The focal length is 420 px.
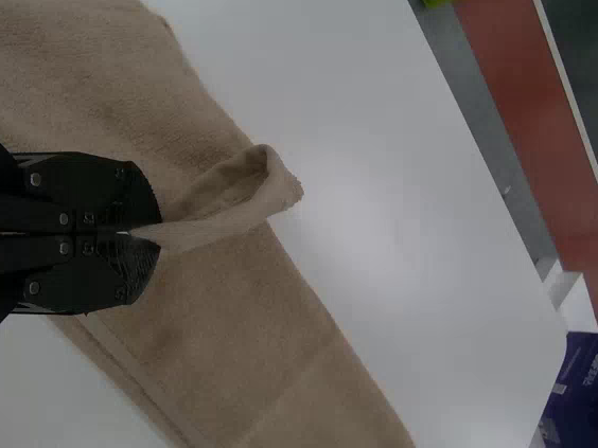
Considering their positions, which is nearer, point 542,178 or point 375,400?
point 375,400

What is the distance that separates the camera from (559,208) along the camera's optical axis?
2608mm

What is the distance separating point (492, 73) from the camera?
2.216 meters

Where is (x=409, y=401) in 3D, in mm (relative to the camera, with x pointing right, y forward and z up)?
(127, 470, -204)

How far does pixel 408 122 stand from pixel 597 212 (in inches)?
124.00

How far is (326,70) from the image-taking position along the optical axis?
427 millimetres

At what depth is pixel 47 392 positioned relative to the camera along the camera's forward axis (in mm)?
270

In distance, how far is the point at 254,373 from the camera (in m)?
0.350

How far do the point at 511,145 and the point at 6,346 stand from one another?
98.68 inches

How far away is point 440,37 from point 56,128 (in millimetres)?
2046

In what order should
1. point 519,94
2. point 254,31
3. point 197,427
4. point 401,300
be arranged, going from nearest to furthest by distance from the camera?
1. point 197,427
2. point 254,31
3. point 401,300
4. point 519,94

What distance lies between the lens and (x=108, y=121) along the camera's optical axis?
292mm

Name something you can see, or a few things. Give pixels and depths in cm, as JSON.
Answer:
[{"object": "towel", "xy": [238, 332], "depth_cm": 34.5}]

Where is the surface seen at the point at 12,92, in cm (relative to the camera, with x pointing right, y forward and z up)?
(-18.4, 26.7, 8.5)

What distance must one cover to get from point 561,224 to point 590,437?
4.556 feet

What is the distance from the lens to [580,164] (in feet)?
9.215

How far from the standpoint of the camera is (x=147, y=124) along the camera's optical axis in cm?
30.4

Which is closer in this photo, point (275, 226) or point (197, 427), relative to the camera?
point (197, 427)
